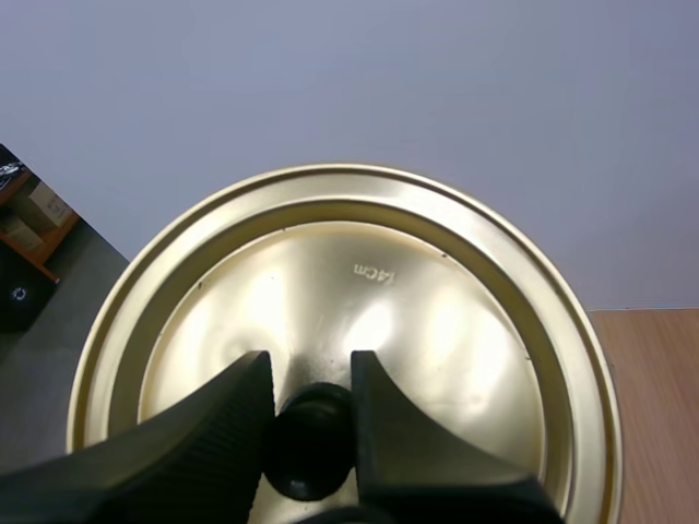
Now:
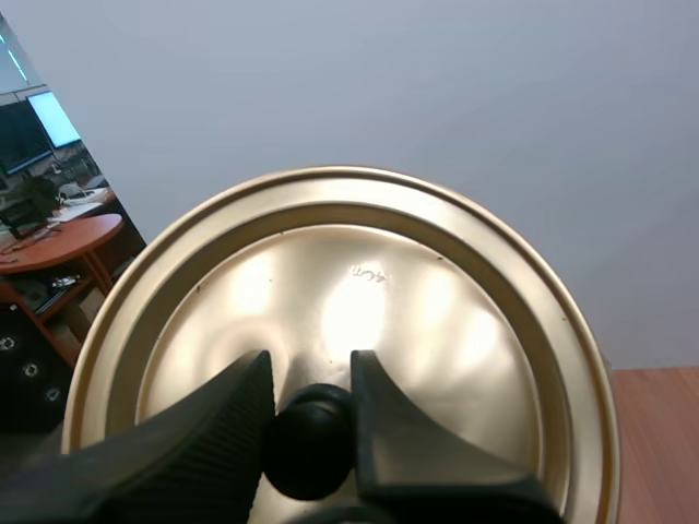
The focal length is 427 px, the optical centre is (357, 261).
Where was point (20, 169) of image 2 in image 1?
out of view
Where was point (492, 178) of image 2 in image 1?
[566, 32]
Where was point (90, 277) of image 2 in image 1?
hidden
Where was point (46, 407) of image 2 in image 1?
[15, 307]
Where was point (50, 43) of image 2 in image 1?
out of view
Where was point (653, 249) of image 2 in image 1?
out of view
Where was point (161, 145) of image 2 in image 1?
out of view
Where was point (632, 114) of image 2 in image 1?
out of view
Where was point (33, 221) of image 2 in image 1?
out of view
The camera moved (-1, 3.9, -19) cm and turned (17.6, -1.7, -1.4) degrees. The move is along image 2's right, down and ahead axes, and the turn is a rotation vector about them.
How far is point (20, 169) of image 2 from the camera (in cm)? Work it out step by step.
Same point in image 1: out of view, so can't triangulate
Depth by eye ~ 263.0 cm
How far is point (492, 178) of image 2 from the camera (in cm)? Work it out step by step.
Same point in image 1: (566, 32)
Lens distortion: small
Corrected for the turn = (566, 32) rotated by (-17.6, 1.7, 1.4) degrees = (563, 184)
Shift in x = 563 - 492 = 71 px
Pixels from centre = 563 - 357 = 206 px
Depth = (focal length * move right - pixels from centre * move ahead) / shift = (427 * (-1) - 206 * (-19)) / 71 = (-427 - (-3914)) / 71 = 3487 / 71 = 49.1 cm
